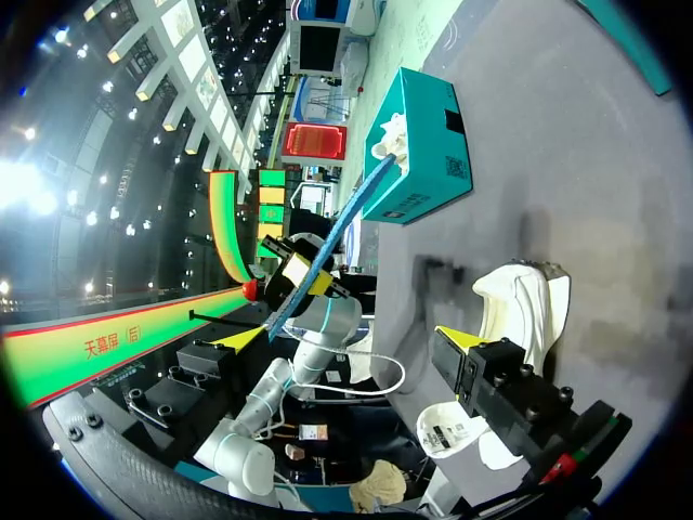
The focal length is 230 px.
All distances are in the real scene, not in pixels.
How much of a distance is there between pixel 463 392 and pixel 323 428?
4.508 ft

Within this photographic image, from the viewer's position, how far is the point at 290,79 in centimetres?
732.1

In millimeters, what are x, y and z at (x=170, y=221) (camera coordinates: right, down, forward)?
(-5348, -816, 5210)

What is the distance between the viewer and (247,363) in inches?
3.23

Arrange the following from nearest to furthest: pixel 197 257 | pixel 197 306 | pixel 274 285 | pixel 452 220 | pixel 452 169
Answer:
pixel 274 285, pixel 452 169, pixel 452 220, pixel 197 306, pixel 197 257

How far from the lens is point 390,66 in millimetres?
3190

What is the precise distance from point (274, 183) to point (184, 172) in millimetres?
3251

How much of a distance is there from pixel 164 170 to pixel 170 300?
3.81m

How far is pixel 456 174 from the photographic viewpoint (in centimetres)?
38.0

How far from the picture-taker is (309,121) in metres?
7.15

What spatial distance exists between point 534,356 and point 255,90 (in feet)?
33.21

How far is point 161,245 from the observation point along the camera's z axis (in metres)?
4.94

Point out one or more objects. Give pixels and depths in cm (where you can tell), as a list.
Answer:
- insole (330, 241)
- shoe (519, 302): 17.8 cm

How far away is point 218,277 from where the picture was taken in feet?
25.01

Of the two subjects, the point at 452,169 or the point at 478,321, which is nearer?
the point at 478,321

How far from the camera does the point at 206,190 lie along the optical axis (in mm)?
6593

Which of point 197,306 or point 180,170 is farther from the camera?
point 197,306

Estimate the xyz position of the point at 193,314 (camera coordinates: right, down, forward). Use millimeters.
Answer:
(-5049, 2094, 5850)
